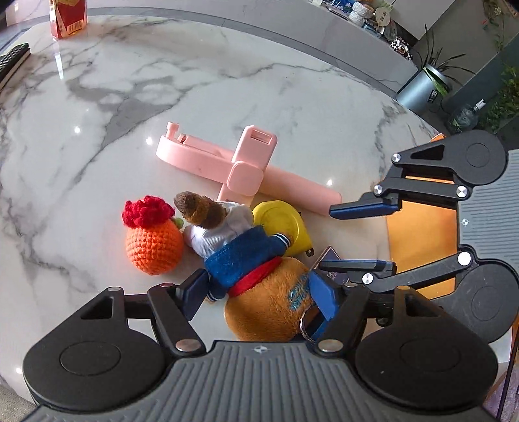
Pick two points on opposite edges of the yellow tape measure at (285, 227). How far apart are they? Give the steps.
Actual size ≈ 5.7 cm
Endpoints: (261, 202), (307, 251)
Size in the image = √((307 − 261)² + (251 − 202)²) = 67 px
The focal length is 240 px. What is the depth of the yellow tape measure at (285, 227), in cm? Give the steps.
Depth = focal length × actual size / size in the image = 240 × 5.7 / 67 = 20.4 cm
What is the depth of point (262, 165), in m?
0.193
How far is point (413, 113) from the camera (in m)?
0.487
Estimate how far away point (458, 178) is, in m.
0.114
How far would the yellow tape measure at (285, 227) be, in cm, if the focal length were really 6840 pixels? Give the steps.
Depth = focal length × actual size / size in the image = 6840 × 5.7 / 67 = 581.9 cm
